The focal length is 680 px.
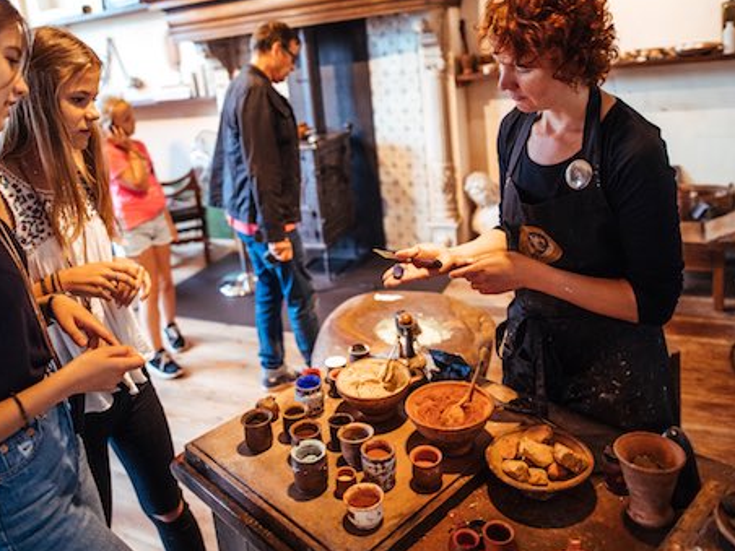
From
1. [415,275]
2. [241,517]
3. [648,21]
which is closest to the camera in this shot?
[241,517]

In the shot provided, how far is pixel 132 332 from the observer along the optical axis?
6.06 ft

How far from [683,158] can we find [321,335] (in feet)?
10.6

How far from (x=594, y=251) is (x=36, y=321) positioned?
1.19 metres

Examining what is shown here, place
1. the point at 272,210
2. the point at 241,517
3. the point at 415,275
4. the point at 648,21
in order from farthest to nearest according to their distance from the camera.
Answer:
the point at 648,21 → the point at 272,210 → the point at 415,275 → the point at 241,517

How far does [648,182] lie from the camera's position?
4.65 ft

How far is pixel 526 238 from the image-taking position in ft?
5.57

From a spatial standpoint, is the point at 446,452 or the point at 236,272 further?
the point at 236,272

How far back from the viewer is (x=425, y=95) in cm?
525

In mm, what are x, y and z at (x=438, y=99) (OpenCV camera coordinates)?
(545, -1355, 5185)

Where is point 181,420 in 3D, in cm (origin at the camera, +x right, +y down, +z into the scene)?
(-98, 76, 360)

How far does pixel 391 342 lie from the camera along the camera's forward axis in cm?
273

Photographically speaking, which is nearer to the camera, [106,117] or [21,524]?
[21,524]

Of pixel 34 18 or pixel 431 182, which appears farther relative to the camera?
pixel 34 18

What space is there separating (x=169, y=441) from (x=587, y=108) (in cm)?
140

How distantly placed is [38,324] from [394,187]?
4.64 metres

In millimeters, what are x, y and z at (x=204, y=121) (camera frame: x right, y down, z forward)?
(-1643, -1554, 6761)

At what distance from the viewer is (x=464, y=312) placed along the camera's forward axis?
9.58 ft

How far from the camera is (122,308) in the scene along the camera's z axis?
1779mm

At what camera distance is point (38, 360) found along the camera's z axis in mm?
1273

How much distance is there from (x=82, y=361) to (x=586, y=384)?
45.3 inches

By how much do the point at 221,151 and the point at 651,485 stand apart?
2797 millimetres

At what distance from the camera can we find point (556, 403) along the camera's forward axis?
1.74 metres
